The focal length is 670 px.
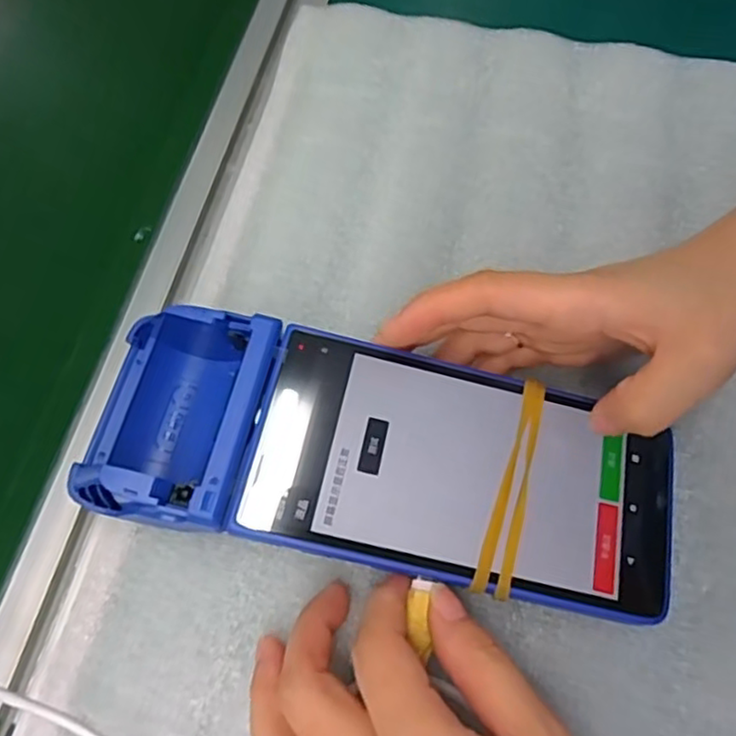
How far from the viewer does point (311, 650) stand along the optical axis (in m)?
0.23

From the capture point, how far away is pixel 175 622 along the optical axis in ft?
0.89

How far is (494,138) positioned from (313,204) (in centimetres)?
10.4

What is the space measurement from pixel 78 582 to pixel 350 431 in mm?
125

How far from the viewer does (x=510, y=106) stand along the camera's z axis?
35.1cm

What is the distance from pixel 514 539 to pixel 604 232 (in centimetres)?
16.2

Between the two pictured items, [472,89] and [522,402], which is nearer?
[522,402]

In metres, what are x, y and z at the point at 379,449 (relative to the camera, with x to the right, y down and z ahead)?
(0.006, 0.029, 0.254)

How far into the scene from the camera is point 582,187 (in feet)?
1.09

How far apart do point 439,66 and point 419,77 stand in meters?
0.01

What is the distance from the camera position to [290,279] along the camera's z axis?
1.048 ft

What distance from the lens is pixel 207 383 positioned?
0.30m

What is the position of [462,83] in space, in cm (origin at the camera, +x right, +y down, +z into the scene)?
(5.5, -16.2, 35.9)

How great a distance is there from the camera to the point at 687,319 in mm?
219

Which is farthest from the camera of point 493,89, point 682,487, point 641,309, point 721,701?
point 493,89

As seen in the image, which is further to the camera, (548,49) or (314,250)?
(548,49)

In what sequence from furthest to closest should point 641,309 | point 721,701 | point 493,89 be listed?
1. point 493,89
2. point 721,701
3. point 641,309

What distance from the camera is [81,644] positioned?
271mm

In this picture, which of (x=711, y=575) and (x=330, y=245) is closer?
(x=711, y=575)

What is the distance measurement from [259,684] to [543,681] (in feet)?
0.34

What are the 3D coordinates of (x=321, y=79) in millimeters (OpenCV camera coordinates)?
(-24, -164, 363)

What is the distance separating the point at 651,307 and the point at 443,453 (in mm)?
93

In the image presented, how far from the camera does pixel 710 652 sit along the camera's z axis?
254mm
